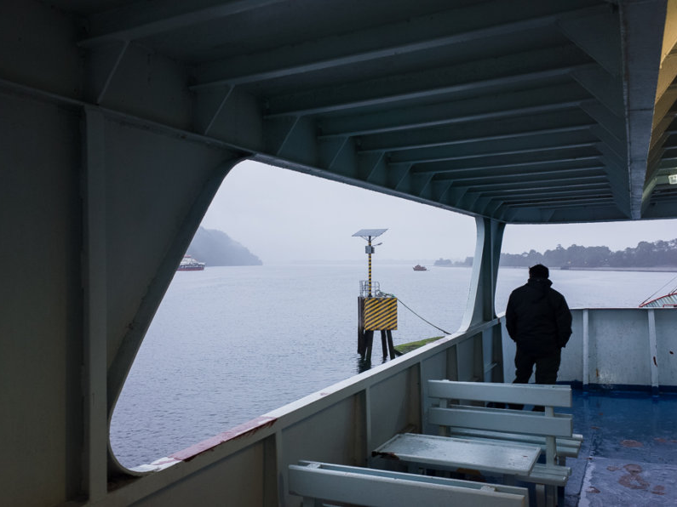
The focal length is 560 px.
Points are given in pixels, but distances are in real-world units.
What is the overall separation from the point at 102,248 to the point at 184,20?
86cm

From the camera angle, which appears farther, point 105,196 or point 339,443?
point 339,443

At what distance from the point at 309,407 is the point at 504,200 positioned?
5.02 m

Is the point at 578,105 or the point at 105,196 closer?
the point at 105,196

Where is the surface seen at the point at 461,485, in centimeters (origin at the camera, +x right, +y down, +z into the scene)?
(57, 107, 259)

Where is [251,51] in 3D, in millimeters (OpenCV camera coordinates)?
(-379, -884, 2475)

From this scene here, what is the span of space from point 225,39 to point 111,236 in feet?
3.02

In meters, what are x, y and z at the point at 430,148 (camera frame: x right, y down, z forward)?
(0.74, -0.84, 4.50)

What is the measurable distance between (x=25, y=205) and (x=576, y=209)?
8008mm

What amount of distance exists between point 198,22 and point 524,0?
46.3 inches

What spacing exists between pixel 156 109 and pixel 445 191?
13.2ft

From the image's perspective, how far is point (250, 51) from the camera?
248 cm

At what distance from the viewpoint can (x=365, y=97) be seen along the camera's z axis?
290 centimetres

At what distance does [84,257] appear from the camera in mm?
2039

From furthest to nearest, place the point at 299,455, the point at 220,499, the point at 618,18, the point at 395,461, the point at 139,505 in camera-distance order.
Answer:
the point at 395,461
the point at 299,455
the point at 220,499
the point at 139,505
the point at 618,18

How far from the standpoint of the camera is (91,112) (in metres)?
2.05

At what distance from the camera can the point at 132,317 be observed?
2.29m

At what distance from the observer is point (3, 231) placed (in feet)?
5.99

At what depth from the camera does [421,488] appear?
2.51 m

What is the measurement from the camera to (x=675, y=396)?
8421 millimetres

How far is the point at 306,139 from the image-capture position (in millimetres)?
3463

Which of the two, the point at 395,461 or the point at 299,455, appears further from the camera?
the point at 395,461

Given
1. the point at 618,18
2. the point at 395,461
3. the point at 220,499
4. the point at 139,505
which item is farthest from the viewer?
the point at 395,461
